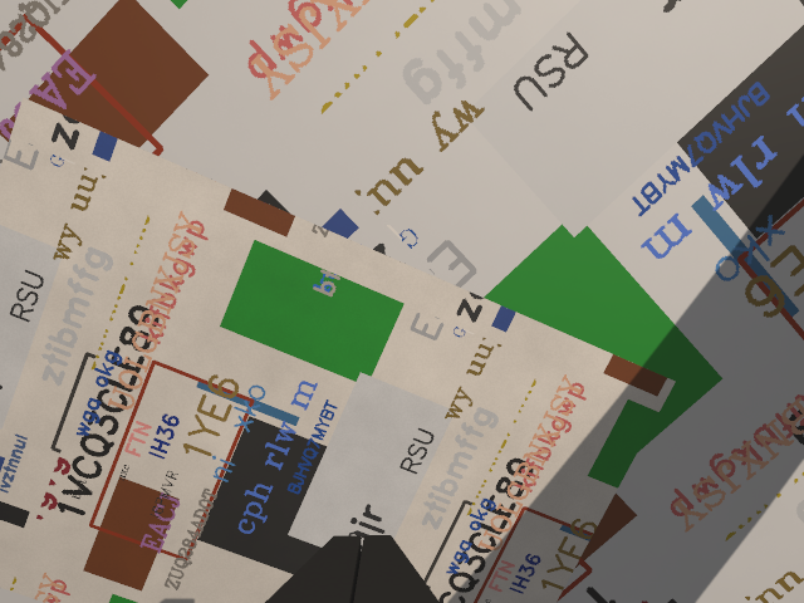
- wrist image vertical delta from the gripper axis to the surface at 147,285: 0.03 m up
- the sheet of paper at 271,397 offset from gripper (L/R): 0.05 m to the left
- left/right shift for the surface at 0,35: 0.15 m to the left
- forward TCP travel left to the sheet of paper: 0.14 m
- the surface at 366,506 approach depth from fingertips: 0.14 m
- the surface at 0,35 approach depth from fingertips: 0.14 m
